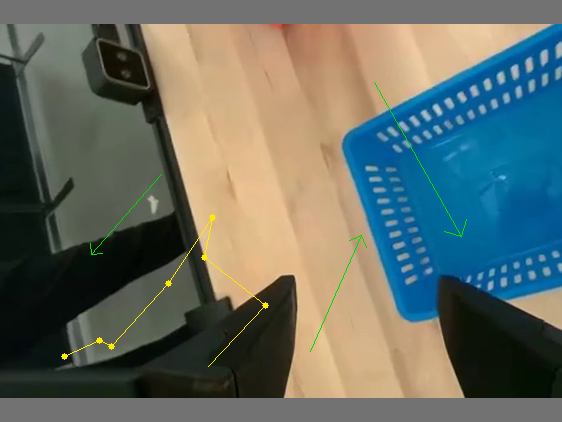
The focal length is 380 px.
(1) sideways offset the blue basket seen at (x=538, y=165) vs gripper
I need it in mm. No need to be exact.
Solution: 110 to the right
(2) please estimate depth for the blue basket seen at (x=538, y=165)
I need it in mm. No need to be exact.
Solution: 225
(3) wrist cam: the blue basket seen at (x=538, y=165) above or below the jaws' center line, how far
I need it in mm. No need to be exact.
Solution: 9 up
